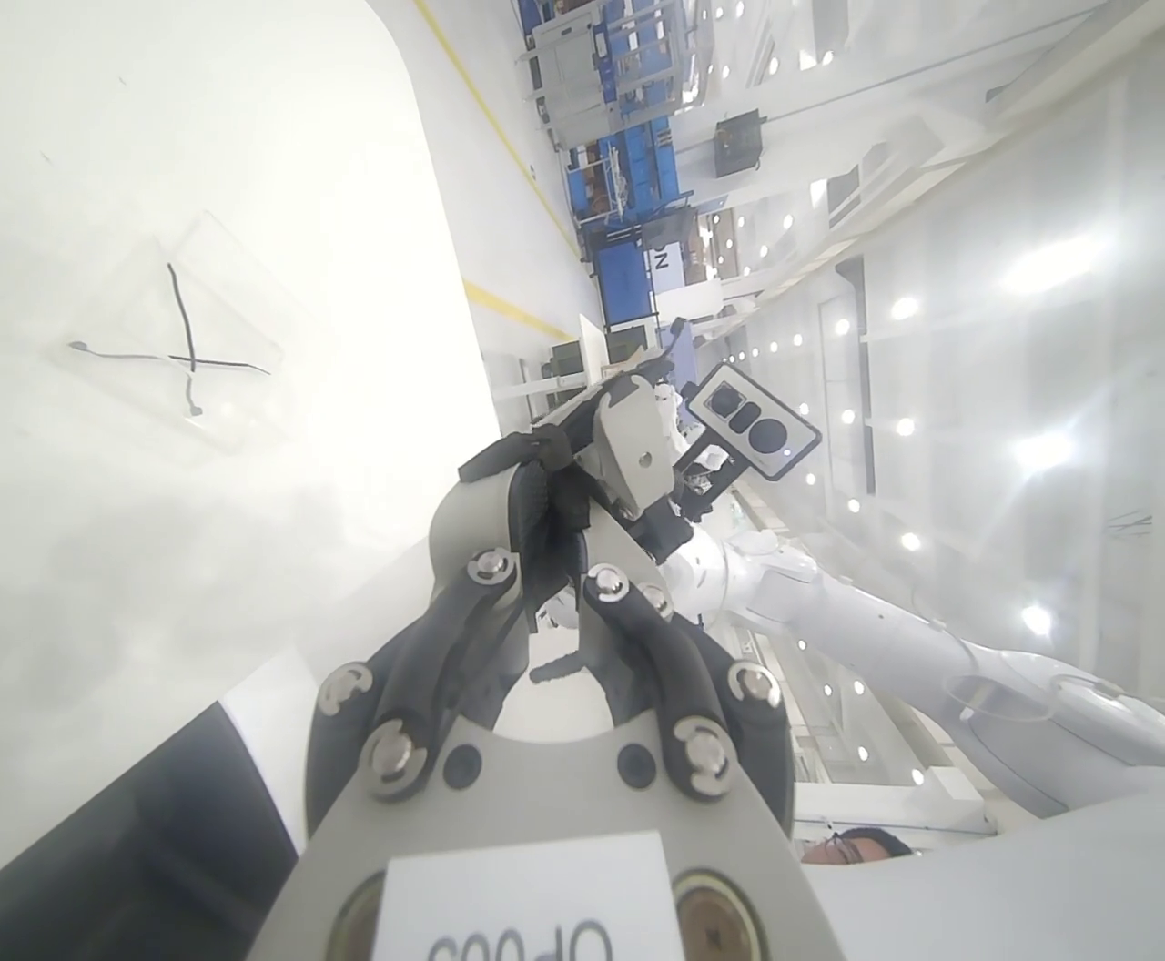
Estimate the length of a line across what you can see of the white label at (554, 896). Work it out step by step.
True span ~ 3.3 cm
Opposite edges: (384, 896), (672, 896)
Apparent span = 672 - 384 = 288 px
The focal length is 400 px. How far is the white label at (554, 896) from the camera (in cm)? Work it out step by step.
Distance = focal length * true span / apparent span = 400 * 3.3 / 288 = 4.6 cm
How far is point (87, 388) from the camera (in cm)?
19.5
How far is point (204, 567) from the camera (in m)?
0.23
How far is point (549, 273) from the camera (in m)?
3.77
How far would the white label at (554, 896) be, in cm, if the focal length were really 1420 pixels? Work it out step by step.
Distance = focal length * true span / apparent span = 1420 * 3.3 / 288 = 16.3 cm
